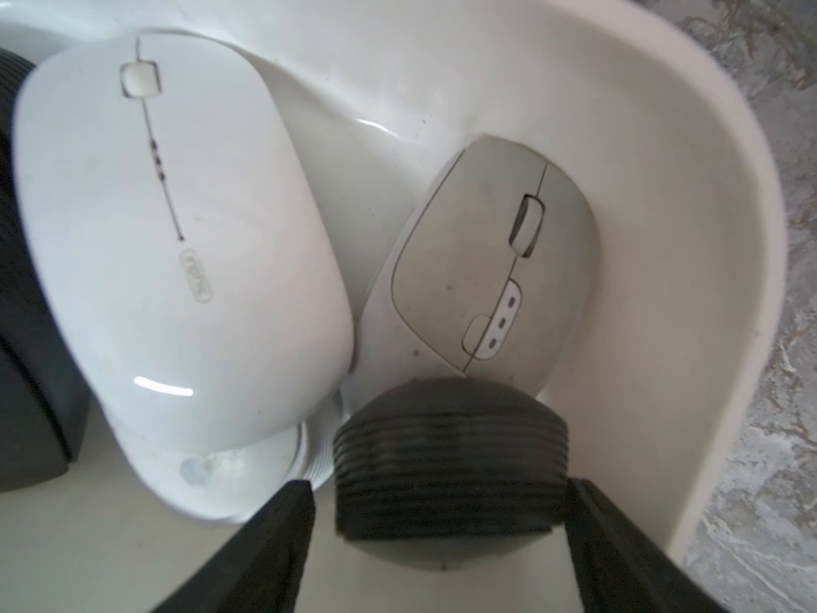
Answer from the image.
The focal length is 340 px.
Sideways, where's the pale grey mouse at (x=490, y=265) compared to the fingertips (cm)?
For the pale grey mouse at (x=490, y=265): 1.3 cm right.

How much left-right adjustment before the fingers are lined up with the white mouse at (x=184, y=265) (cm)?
From here, 5.6 cm left.

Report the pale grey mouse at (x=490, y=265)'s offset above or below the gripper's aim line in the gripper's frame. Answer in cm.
The TCP, moving up or down in the end effector's frame to center on the pale grey mouse at (x=490, y=265), needs to go 5.4 cm up.

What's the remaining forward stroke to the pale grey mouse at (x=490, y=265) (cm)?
2.6 cm along the approach axis.

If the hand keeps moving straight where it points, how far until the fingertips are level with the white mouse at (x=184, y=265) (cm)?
Looks like 0.6 cm.

